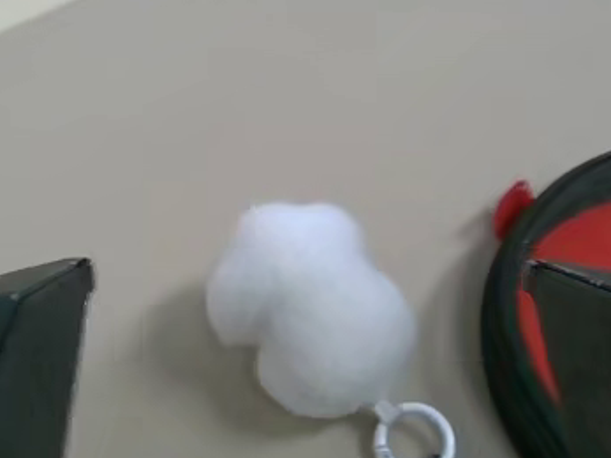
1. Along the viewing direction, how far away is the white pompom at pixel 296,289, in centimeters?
18.2 cm
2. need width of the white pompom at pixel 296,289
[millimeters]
40 mm
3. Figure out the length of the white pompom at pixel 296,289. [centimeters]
6.3 cm
